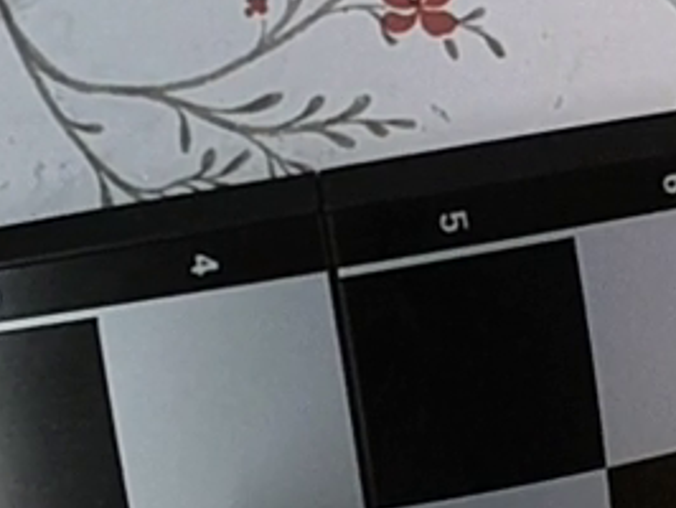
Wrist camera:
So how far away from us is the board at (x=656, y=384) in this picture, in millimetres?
Approximately 112 millimetres.
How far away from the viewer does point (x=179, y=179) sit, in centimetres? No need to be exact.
The depth is 13 centimetres.
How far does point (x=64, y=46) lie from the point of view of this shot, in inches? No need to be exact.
5 inches.
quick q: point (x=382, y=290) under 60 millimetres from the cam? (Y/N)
N.
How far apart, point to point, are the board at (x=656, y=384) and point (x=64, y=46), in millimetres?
Close to 102 millimetres.
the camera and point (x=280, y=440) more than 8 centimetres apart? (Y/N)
Y.
